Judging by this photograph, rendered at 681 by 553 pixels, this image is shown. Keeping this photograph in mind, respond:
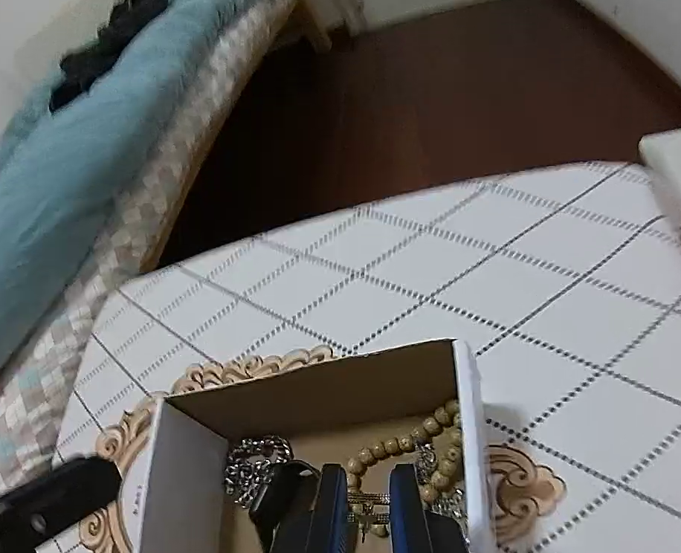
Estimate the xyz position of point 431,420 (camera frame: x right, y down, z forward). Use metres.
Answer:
(0.050, 0.079, 0.241)

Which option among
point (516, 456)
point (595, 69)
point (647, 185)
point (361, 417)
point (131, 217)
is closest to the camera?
point (516, 456)

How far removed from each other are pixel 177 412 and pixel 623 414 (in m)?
0.260

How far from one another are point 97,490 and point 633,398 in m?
0.259

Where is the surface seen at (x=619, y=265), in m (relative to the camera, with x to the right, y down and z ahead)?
(0.181, -0.014, 0.262)

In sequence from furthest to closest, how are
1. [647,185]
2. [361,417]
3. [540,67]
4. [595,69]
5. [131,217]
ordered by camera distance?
[540,67] → [595,69] → [131,217] → [647,185] → [361,417]

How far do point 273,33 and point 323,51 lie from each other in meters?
0.744

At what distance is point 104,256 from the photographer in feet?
1.871

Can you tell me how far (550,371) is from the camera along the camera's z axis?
0.787 ft

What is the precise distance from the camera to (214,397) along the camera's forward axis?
0.247 m

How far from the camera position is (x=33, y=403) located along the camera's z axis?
1.409 ft

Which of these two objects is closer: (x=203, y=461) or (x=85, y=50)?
(x=203, y=461)

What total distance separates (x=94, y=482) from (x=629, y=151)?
3.849 ft

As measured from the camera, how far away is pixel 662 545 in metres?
0.154

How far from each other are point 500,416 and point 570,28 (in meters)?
1.735

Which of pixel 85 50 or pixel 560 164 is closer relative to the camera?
pixel 560 164

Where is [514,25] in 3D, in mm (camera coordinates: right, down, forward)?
(653, -1031, 1537)

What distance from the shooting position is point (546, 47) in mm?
1346

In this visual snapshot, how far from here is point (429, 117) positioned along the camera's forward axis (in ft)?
4.193

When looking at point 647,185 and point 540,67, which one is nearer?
point 647,185

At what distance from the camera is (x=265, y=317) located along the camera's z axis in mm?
360

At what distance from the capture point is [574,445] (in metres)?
0.208

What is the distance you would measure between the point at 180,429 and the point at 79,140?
52.2 centimetres
